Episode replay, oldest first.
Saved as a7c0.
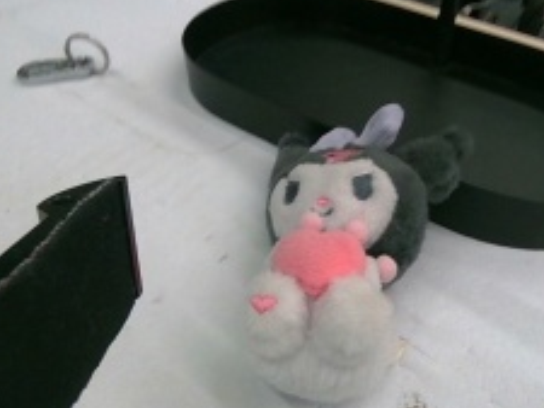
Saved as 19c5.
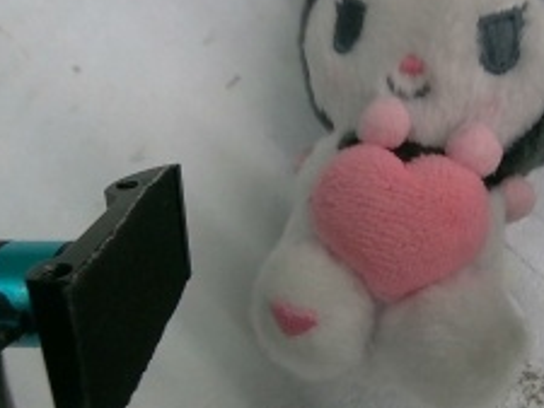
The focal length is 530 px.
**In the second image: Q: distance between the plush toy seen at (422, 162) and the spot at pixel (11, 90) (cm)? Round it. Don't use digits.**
twelve centimetres

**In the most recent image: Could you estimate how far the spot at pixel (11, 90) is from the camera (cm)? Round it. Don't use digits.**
fifteen centimetres

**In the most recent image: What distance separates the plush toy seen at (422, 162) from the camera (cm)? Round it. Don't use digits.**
nine centimetres

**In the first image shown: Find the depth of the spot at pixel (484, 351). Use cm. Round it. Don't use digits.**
twenty centimetres

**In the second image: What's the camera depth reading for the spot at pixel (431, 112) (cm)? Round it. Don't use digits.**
nine centimetres

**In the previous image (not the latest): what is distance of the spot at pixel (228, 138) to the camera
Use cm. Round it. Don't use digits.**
thirty centimetres

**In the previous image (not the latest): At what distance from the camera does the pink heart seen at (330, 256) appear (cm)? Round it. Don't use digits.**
sixteen centimetres

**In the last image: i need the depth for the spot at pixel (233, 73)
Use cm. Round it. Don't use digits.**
fifteen centimetres

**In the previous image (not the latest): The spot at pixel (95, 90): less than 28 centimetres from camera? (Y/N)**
N

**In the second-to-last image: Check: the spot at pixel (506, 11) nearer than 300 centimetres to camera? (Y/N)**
Y

